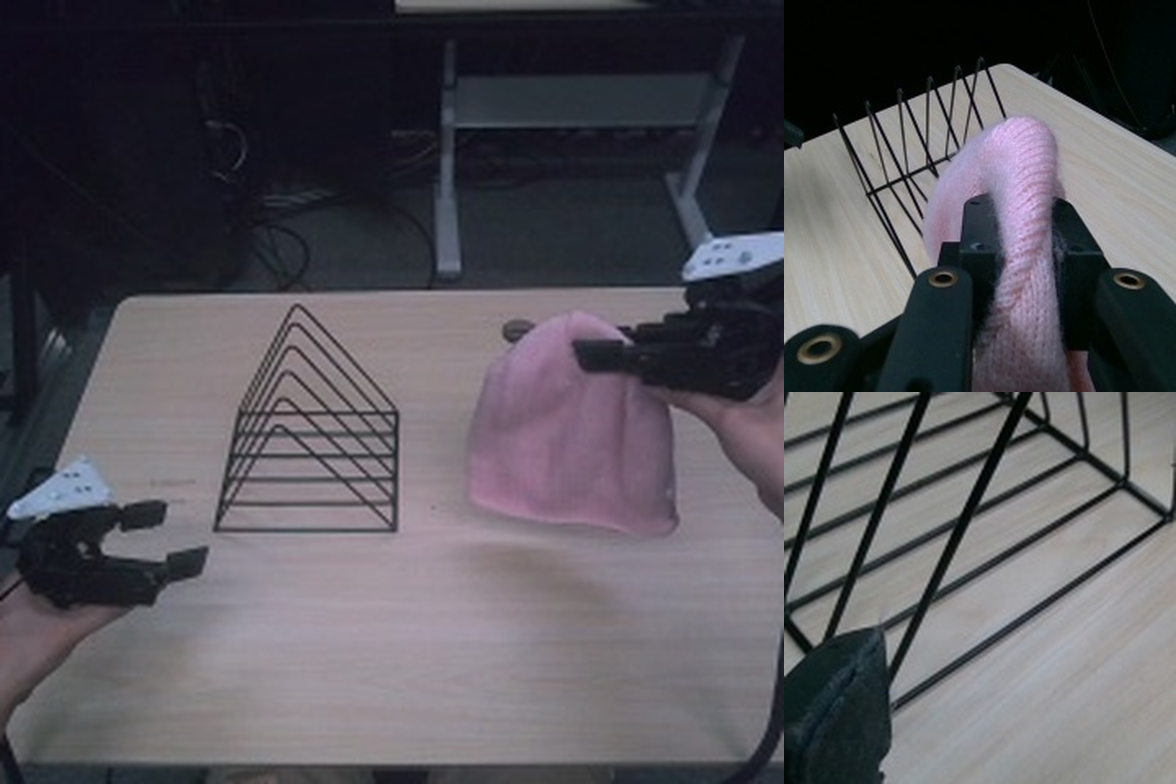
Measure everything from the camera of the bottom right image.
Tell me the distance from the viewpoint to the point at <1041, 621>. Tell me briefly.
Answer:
Depth: 0.247 m.
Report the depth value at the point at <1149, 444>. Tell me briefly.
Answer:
Depth: 0.340 m.
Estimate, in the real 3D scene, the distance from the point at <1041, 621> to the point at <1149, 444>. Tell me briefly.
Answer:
About 0.159 m.
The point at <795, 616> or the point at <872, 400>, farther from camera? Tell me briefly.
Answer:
The more distant is the point at <872, 400>.
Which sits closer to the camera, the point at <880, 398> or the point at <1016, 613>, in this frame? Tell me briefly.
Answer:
The point at <1016, 613> is the nearer one.
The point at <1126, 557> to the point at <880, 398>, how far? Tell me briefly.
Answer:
Somewhere around 0.176 m.
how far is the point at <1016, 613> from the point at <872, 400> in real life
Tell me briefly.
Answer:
Just about 0.171 m.
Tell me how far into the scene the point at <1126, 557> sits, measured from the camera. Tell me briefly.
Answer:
Estimated at 0.276 m.
